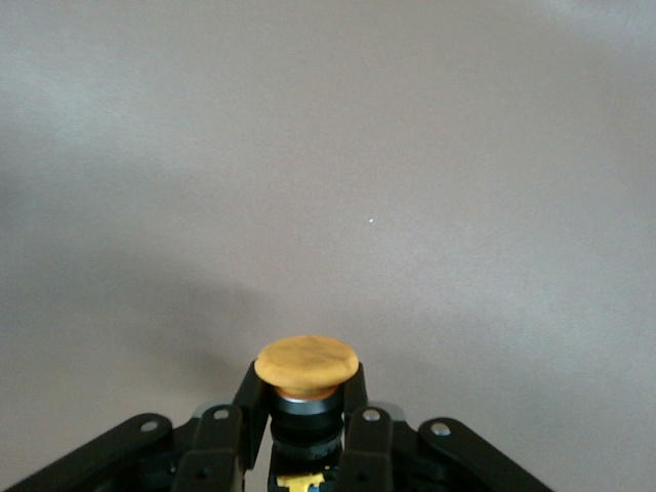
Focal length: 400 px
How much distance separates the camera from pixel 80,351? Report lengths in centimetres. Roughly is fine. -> roughly 25 centimetres
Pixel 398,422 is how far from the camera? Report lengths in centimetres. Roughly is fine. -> roughly 12 centimetres
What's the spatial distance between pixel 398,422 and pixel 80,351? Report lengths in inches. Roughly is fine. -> roughly 9 inches
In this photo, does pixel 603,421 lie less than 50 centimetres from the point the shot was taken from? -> yes
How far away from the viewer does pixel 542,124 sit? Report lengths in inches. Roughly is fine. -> roughly 11 inches
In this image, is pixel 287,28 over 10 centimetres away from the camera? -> yes
